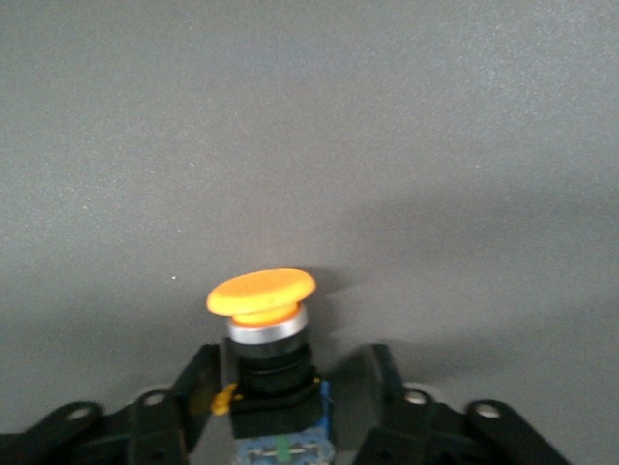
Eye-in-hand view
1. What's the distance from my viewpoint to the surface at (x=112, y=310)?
around 16.1 centimeters
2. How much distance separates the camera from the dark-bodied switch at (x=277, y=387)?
around 13.4 centimeters
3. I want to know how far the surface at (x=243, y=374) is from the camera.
around 13.7 centimeters
